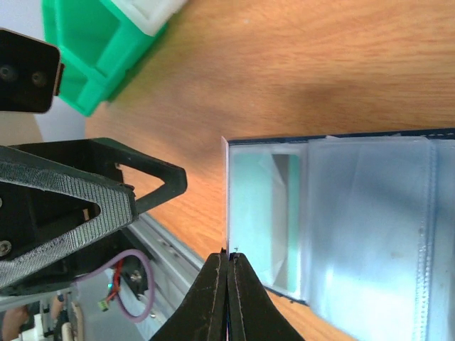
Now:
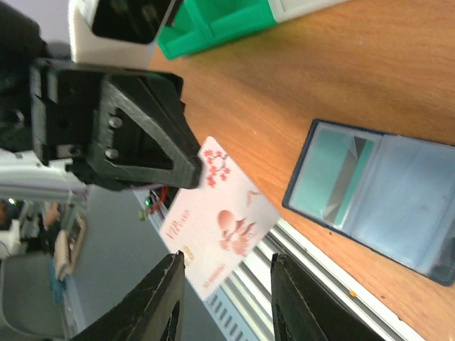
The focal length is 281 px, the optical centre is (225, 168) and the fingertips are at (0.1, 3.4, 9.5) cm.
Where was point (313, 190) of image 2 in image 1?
[251, 243]
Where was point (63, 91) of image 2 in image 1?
out of view
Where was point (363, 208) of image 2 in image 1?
[315, 262]
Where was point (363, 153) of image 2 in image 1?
[292, 175]
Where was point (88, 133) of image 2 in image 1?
out of view
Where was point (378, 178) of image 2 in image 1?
[319, 210]
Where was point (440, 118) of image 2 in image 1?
[376, 91]
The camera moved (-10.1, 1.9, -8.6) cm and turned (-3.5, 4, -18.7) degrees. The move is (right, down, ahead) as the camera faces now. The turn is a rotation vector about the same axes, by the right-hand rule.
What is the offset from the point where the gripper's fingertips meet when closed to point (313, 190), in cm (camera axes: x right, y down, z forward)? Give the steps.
Match in image 1: (251, 243)
Lens distortion: small
Without the rotation = (251, 243) rotated by (3.5, -4, 18.7) degrees = (209, 226)
Shift in x = 209 - 313 = -104 px
Pixels from centre = 209 - 225 = -16 px
Depth = (focal length * move right - pixels from centre * move ahead) / shift = (281 * (-10.1) - (-16) * (-8.6)) / (-104) = (-2838.1 - 137.6) / (-104) = -2975.7 / (-104) = 28.6 cm
Right of the camera = (x - centre x) * depth / focal length = (313 - 225) * 28.6 / 281 = 9.0 cm
Down from the camera = (y - centre y) * depth / focal length = (190 - 168) * 28.6 / 281 = 2.2 cm
From the fingertips = (right, down, depth) - fingertips = (9.0, 2.2, 28.6) - (0.1, 3.4, 9.5) = (8.9, -1.2, 19.1) cm
If I closed now, would that point be between the fingertips? no
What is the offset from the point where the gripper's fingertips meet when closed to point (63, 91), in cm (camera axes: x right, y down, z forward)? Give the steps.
Match in image 1: out of view, so can't triangulate
Depth by eye ≈ 15.2 cm
Right of the camera = (x - centre x) * depth / focal length = (63 - 225) * 15.2 / 281 = -8.8 cm
Down from the camera = (y - centre y) * depth / focal length = (91 - 168) * 15.2 / 281 = -4.2 cm
From the fingertips = (right, down, depth) - fingertips = (-8.8, -4.2, 15.2) - (0.1, 3.4, 9.5) = (-8.9, -7.6, 5.7) cm
If I closed now, would that point be between the fingertips? no
